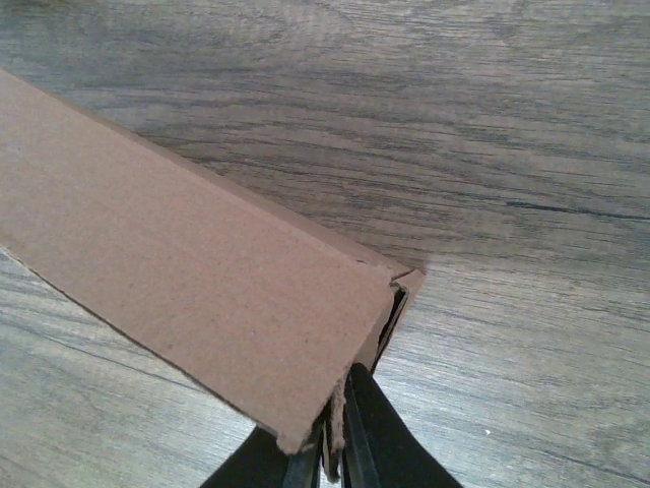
Tell me how far into the scene the point at (334, 80) sits, measured from the camera.
20 centimeters
How far is the point at (314, 160) beyond the point at (178, 178) as seen from the camera?
10 centimeters
What's the depth of the point at (187, 218) in this frame?
9 centimeters
In terms of distance from the camera, does the point at (142, 310) exceed the point at (370, 54)? (Y/N)
N
What is the distance between the camera and the point at (520, 37)?
17 centimeters
